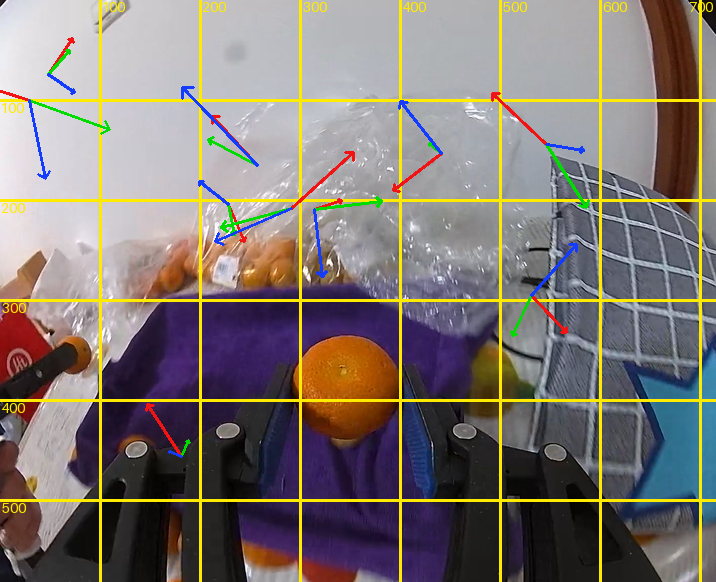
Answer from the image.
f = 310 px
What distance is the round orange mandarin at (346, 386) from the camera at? roughly 0.103 m
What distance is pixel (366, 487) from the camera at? roughly 0.164 m
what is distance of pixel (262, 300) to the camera roughly 0.297 m
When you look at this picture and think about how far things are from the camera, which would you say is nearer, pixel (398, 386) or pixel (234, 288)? pixel (398, 386)
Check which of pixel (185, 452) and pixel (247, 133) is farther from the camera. pixel (247, 133)
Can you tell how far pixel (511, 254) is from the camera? roughly 0.213 m
